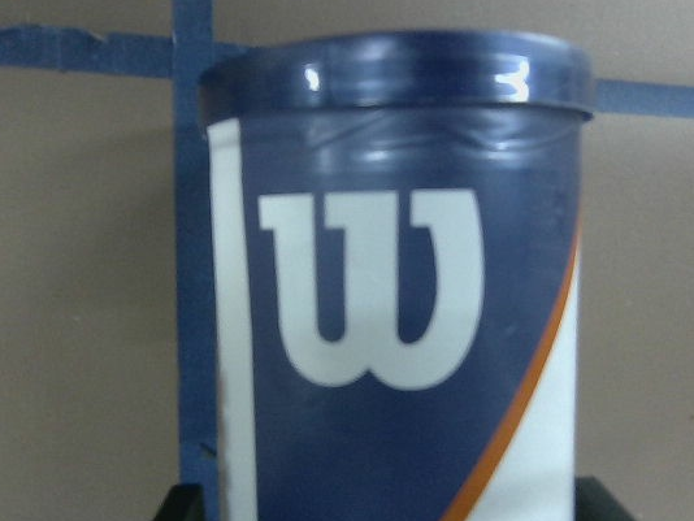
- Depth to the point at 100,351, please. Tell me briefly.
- The distance from the camera to the point at 100,351 is 15.5 cm.
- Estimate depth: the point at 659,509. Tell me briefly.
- Relative to the camera, the point at 659,509 sits at a depth of 20.9 cm.
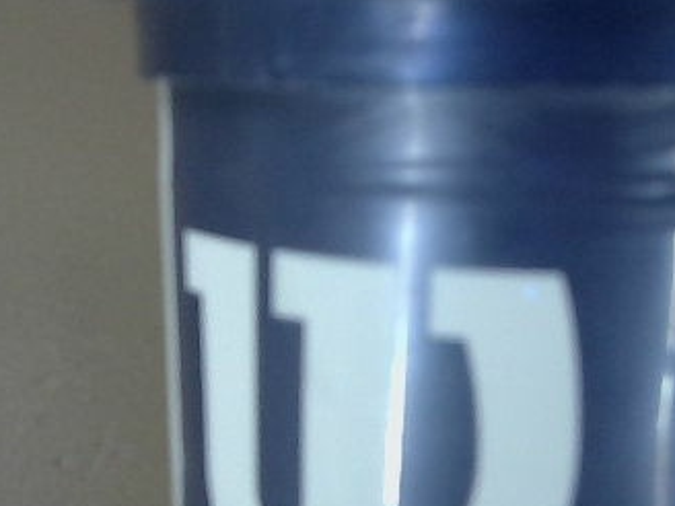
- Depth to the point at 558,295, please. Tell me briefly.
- The distance from the camera to the point at 558,295 is 9.6 cm.
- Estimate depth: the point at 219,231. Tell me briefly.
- Relative to the camera, the point at 219,231 sits at a depth of 10.0 cm.
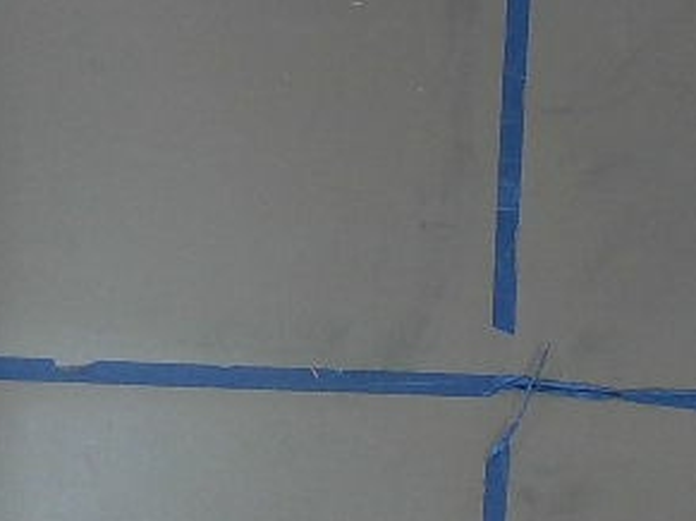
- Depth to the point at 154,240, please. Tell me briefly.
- The distance from the camera to the point at 154,240 is 48.7 cm.
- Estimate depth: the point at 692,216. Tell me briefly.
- Relative to the camera, the point at 692,216 sits at a depth of 47.1 cm.
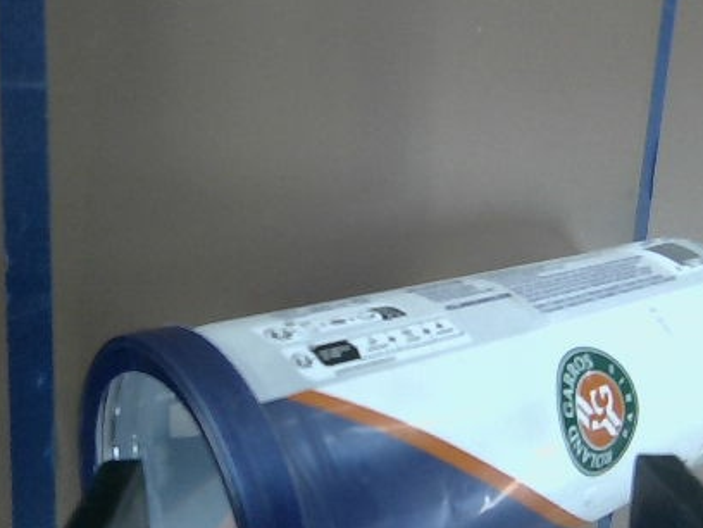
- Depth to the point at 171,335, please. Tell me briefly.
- The distance from the camera to the point at 171,335 is 15.6 cm.
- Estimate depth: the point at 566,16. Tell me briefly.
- Relative to the camera, the point at 566,16 sits at a depth of 28.4 cm.
